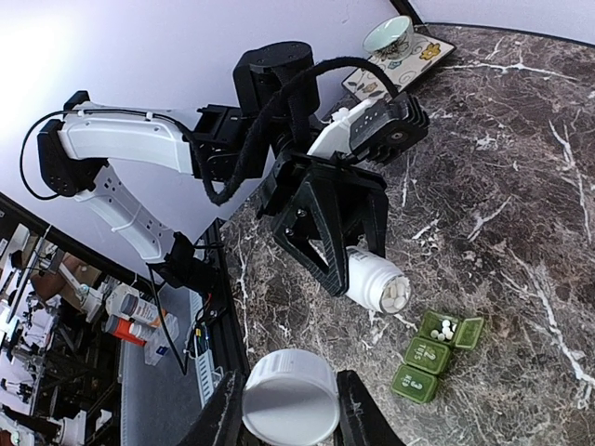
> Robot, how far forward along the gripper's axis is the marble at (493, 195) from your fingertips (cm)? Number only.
23
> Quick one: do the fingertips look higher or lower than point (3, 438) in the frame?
higher
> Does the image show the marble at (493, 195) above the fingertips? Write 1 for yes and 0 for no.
1
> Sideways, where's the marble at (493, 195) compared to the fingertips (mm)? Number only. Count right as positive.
232
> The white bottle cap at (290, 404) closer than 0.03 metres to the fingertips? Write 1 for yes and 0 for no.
1
